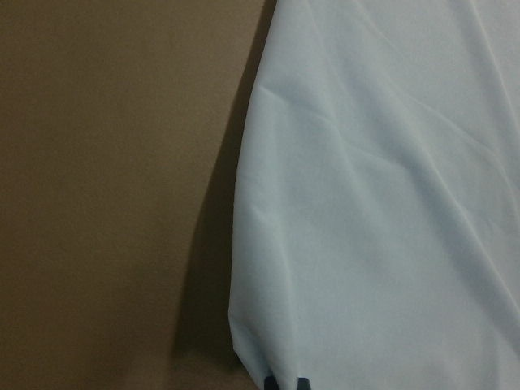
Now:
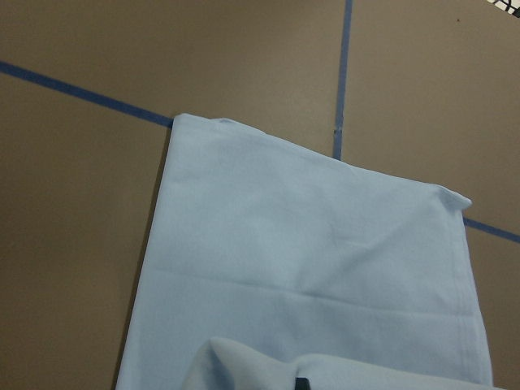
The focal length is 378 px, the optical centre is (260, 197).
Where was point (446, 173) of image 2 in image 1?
out of view
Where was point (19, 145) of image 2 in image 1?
out of view
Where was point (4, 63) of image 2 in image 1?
out of view
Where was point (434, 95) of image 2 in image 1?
out of view
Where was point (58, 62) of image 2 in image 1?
out of view
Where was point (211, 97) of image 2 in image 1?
out of view
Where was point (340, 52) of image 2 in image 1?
out of view
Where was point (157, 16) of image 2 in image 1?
out of view
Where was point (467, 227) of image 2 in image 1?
out of view
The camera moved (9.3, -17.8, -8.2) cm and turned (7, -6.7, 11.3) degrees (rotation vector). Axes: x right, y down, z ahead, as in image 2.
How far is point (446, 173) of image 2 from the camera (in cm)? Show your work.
In image 1: out of view, so can't triangulate
Depth ≈ 46.0 cm
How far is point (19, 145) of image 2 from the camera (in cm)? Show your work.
In image 1: out of view, so can't triangulate
Depth ≈ 30.0 cm
